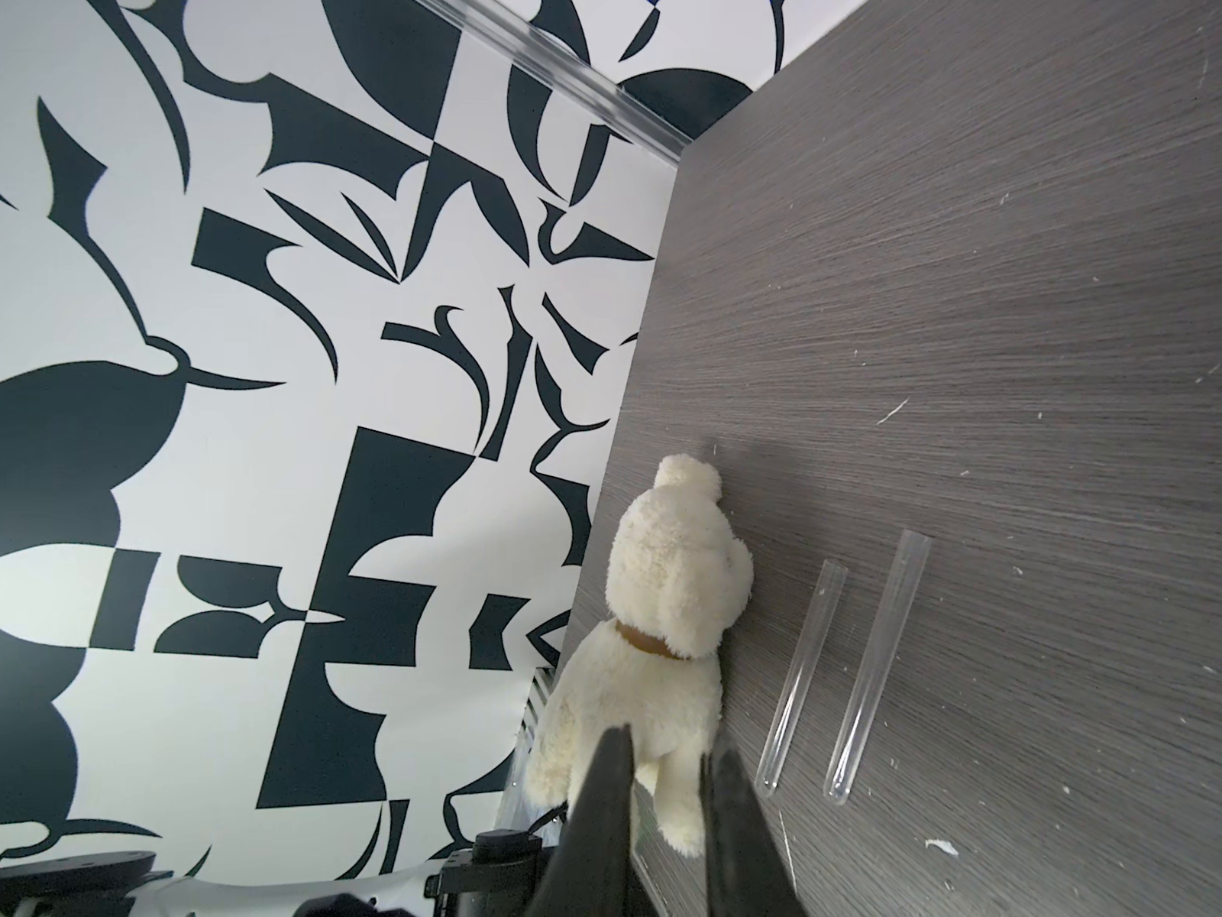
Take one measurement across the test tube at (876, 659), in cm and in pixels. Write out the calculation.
Physical size ≈ 15.4 cm
Edge pixels: (831, 800), (918, 533)
Size in the image = √((918 - 831)² + (800 - 533)²) = 281 px
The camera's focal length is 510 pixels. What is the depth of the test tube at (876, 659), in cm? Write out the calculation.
Depth = focal length × physical size / size in the image = 510 × 15.4 / 281 = 28.0 cm
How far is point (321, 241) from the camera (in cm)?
55.8
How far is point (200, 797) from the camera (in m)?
0.55
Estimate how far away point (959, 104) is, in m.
0.34
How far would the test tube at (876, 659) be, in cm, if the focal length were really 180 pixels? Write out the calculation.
Depth = focal length × physical size / size in the image = 180 × 15.4 / 281 = 9.9 cm
